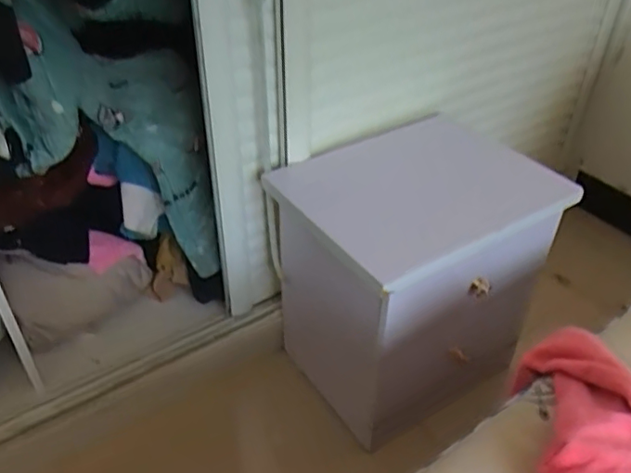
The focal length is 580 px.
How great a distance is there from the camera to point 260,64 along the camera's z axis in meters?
0.92

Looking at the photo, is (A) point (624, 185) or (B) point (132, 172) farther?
(A) point (624, 185)

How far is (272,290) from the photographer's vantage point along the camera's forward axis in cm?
120.3

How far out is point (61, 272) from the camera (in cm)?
110.0

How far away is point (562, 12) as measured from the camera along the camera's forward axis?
130.2cm

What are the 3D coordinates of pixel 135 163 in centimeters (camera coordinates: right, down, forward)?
(-34.2, -13.8, 110.8)

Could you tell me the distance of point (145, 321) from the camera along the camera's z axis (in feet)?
3.75

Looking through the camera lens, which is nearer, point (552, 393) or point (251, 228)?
point (552, 393)

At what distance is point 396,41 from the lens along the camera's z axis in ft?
3.50

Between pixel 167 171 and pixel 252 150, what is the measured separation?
203 mm

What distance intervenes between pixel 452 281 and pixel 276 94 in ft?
1.36

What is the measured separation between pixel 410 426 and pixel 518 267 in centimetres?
37.4

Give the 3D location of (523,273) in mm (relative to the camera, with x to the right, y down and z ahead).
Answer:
(371, 65, 1042)

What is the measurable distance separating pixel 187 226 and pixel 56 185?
24.5 centimetres

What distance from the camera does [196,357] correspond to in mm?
1125

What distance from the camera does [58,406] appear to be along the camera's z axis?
3.338 ft

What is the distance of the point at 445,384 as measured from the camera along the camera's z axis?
3.639 feet

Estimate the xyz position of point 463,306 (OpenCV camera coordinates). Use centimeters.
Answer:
(25.0, 11.8, 98.8)

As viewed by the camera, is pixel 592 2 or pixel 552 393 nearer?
pixel 552 393

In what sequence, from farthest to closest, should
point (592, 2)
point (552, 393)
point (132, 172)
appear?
point (592, 2) → point (132, 172) → point (552, 393)

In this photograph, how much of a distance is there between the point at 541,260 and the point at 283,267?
0.47 m

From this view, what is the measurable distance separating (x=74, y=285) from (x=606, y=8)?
1326 mm

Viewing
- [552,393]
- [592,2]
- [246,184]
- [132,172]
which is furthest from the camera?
[592,2]
